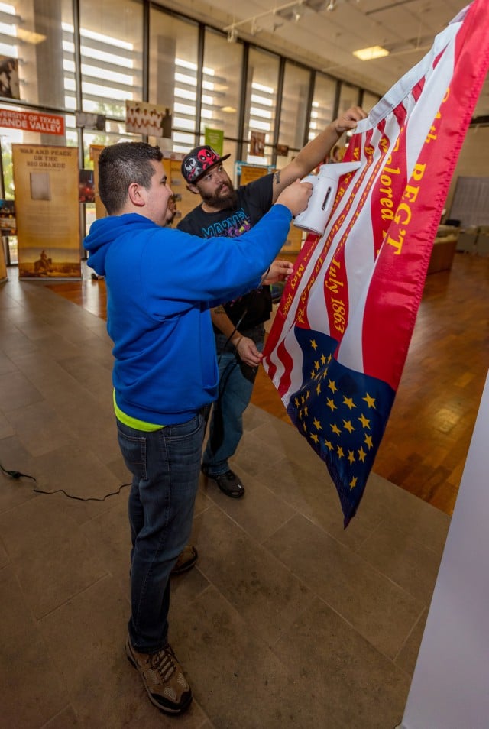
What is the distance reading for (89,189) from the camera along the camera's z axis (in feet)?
24.6

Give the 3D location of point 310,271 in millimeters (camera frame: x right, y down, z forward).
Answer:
(206, -289, 1342)

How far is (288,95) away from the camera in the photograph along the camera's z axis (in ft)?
35.4

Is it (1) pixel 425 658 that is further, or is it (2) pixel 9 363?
(2) pixel 9 363

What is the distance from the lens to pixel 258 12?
7.60 meters

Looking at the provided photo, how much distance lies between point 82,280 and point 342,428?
6.94 metres

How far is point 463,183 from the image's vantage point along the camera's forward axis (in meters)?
15.1

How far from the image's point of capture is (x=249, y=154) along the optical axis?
10.4 metres

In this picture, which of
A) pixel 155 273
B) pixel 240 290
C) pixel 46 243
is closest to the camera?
pixel 155 273

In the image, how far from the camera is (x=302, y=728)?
54.3 inches

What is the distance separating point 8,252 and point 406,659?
8.51 metres

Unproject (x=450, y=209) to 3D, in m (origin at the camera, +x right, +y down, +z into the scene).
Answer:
(7.52, -5.65, 15.76)

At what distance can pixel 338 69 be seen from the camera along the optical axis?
1093 cm

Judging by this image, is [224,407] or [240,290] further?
[224,407]

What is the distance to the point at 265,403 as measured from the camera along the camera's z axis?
3502mm

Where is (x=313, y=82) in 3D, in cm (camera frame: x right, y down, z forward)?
(178, -726, 1109)

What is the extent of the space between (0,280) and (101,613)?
6.14 meters

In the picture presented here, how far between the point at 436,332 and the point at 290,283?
4840 mm

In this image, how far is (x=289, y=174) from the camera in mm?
1762

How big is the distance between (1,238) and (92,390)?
4.57 m

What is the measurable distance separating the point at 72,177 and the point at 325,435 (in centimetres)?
696

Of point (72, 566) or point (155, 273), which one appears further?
point (72, 566)

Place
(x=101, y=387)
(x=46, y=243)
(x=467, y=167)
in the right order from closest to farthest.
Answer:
(x=101, y=387) < (x=46, y=243) < (x=467, y=167)
